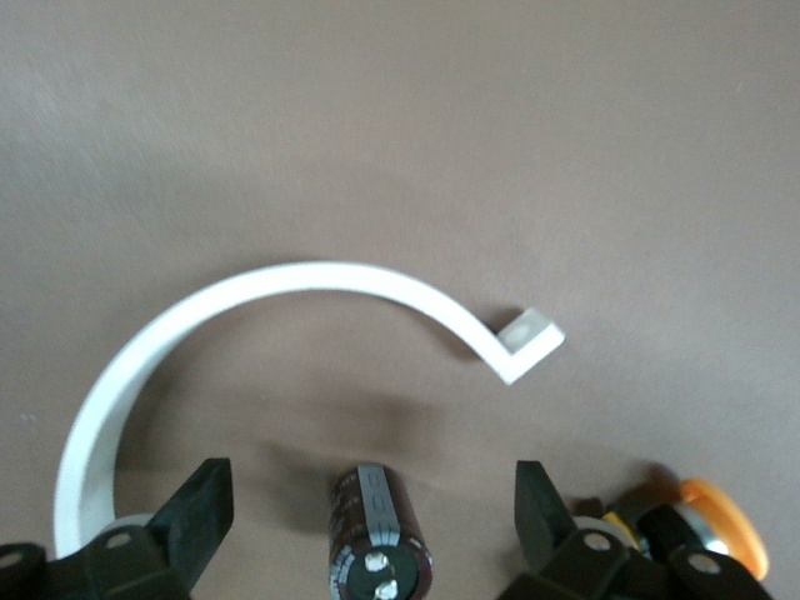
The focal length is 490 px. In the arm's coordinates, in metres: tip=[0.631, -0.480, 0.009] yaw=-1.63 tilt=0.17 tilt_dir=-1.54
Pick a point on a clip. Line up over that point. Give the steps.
Clip: pixel (239, 291)
Spot straight below the gripper: (373, 488)
Error right in the image ≈ -0.039 m
Error up in the image ≈ 0.069 m
Image right, in the arm's axes = (cos(yaw), sin(yaw)) = (cos(-1.63), sin(-1.63)) = (-0.059, -0.998)
Image up, in the arm's axes = (-sin(yaw), cos(yaw)) = (0.998, -0.059)
Move = error right × image right + error up × image up = -0.039 × (-0.059, -0.998) + 0.069 × (0.998, -0.059) = (0.071, 0.035) m
New position = tip + move = (0.631, -0.480) + (0.071, 0.035) = (0.702, -0.445) m
Length of the move = √(0.071² + 0.035²) = 0.079 m
Lined up already (within 0.02 m)? 0.079 ≥ 0.02, so no
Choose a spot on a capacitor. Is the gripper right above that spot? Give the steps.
Capacitor: pixel (379, 539)
Spot straight below the gripper: (373, 488)
Error right in the image ≈ -0.002 m
Error up in the image ≈ 0.002 m
Image right, in the arm's axes = (cos(yaw), sin(yaw)) = (cos(-1.63), sin(-1.63)) = (-0.059, -0.998)
Image up, in the arm's axes = (-sin(yaw), cos(yaw)) = (0.998, -0.059)
Move = error right × image right + error up × image up = -0.002 × (-0.059, -0.998) + 0.002 × (0.998, -0.059) = (0.002, 0.002) m
New position = tip + move = (0.631, -0.480) + (0.002, 0.002) = (0.633, -0.478) m
Length of the move = √(0.002² + 0.002²) = 0.003 m
Lined up (within 0.02 m)? 0.003 < 0.02, so yes
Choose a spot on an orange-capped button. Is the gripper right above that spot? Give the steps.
Orange-capped button: pixel (715, 531)
Spot straight below the gripper: (373, 488)
Error right in the image ≈ 0.123 m
Error up in the image ≈ -0.023 m
Image right, in the arm's axes = (cos(yaw), sin(yaw)) = (cos(-1.63), sin(-1.63)) = (-0.059, -0.998)
Image up, in the arm's axes = (-sin(yaw), cos(yaw)) = (0.998, -0.059)
Move = error right × image right + error up × image up = 0.123 × (-0.059, -0.998) + (-0.023) × (0.998, -0.059) = (-0.030, -0.121) m
New position = tip + move = (0.631, -0.480) + (-0.030, -0.121) = (0.601, -0.601) m
Length of the move = √((-0.030)² + (-0.121)²) = 0.125 m
Lined up (within 0.02 m)? 0.125 ≥ 0.02, so no
